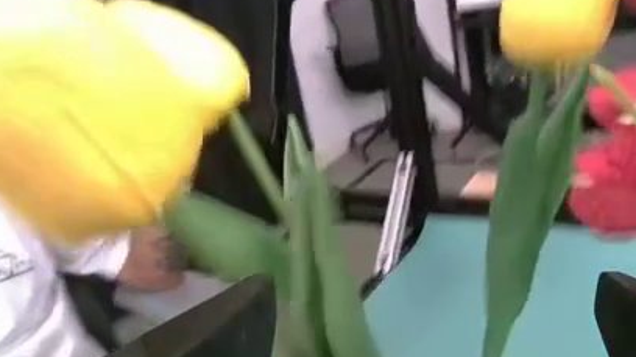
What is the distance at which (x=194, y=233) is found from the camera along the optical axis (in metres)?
0.150

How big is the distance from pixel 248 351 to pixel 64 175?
44mm

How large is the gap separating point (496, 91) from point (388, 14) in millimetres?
3052

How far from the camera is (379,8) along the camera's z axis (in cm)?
56.8

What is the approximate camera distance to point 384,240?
2.003 feet

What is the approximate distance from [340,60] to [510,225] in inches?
135.54

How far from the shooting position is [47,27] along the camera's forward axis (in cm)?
9.0

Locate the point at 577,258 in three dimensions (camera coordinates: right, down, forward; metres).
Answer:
(0.275, 0.084, 0.497)

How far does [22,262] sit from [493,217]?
2.099ft

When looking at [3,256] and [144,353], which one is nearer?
[144,353]

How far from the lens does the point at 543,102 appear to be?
0.139 metres

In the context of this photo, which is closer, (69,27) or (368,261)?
(69,27)

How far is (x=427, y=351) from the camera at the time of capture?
441mm

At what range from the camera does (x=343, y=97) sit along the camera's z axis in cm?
359.1

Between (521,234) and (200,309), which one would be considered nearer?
(200,309)

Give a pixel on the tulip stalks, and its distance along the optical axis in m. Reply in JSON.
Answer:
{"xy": [507, 286], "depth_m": 0.155}

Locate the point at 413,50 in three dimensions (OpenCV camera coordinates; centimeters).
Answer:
(11.0, -14.5, 57.0)

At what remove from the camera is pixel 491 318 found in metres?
0.160
